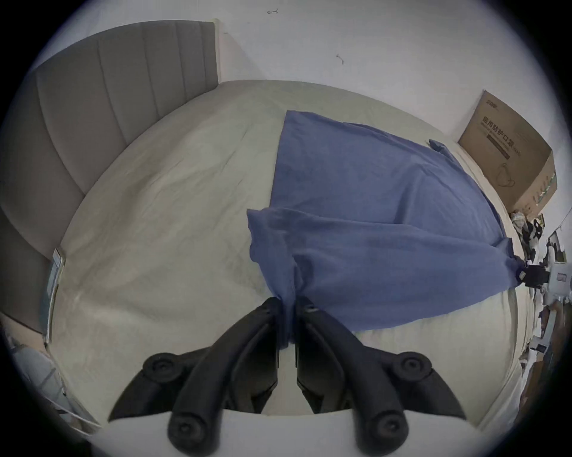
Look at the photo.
The camera sees the spot at column 339, row 151 at a depth of 10 in.
The estimated distance from the spot at column 339, row 151 to the spot at column 406, row 325 is 10 in.
The spot at column 242, row 222 appears at a camera distance of 6 in.
